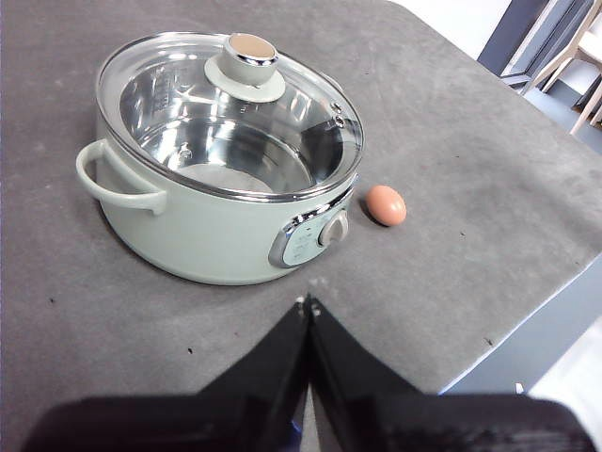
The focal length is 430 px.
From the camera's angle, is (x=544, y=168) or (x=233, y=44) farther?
(x=544, y=168)

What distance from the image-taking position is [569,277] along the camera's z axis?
59.1 centimetres

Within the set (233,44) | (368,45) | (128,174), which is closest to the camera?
(128,174)

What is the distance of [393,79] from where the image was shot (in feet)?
2.763

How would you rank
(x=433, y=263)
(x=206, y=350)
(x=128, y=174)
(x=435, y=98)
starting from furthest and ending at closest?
(x=435, y=98) → (x=433, y=263) → (x=206, y=350) → (x=128, y=174)

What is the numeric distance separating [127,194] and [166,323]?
0.121 meters

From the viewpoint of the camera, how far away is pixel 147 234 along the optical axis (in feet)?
1.185

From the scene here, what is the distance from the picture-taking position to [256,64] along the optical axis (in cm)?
34.3

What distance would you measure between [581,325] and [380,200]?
11.68 inches

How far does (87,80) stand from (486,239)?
1.910ft

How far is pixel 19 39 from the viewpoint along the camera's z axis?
1.934ft

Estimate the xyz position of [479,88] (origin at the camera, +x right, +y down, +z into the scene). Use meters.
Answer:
(0.371, -0.300, 0.930)

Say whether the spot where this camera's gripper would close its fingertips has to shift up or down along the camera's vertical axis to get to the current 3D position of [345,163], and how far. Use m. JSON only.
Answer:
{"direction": "up", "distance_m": 0.085}

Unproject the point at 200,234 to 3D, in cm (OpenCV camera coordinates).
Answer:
(-8.6, 0.7, 34.3)

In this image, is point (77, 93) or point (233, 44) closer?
point (233, 44)

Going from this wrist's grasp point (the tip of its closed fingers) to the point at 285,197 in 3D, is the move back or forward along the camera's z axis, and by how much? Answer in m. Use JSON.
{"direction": "forward", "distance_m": 0.200}

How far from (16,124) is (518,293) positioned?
63.1 centimetres

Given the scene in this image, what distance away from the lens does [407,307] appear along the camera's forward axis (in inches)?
18.67

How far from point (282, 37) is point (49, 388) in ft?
2.380

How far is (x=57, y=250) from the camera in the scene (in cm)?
39.9

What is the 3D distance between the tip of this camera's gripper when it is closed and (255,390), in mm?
54

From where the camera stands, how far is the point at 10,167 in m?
0.446

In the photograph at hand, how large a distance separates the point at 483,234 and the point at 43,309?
0.528 meters

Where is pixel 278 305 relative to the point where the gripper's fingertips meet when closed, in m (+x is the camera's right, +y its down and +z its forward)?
(-0.029, 0.052, 0.294)

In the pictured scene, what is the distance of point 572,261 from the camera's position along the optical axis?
0.617 m

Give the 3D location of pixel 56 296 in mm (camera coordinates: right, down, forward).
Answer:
(-216, 60, 370)

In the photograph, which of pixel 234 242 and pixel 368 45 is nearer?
pixel 234 242
